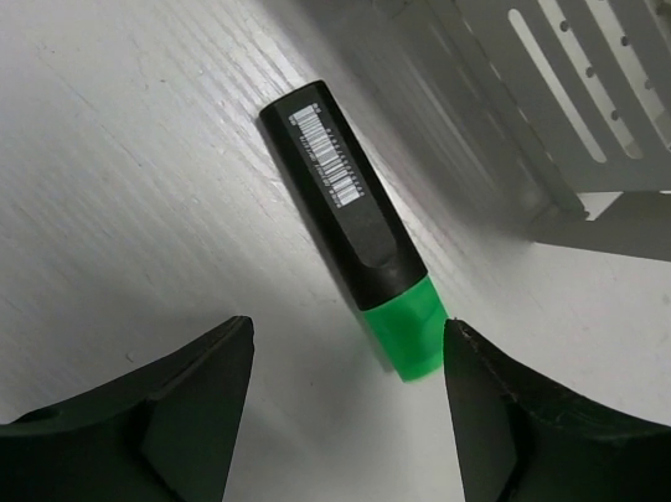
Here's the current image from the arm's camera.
**How far is the green cap at <406, 324> laterally from where the fingertips are?
[A] left: 2.0 centimetres
[B] right: 2.0 centimetres**
[B]

**Distance of the green-capped marker at <326, 162> from the gripper fingertips?
[A] 5.2 centimetres
[B] 2.8 centimetres**
[A]

**find the forward offset of the green cap at <406, 324> from the fingertips along the approach axis
(Unit: centimetres)**
1.0 centimetres

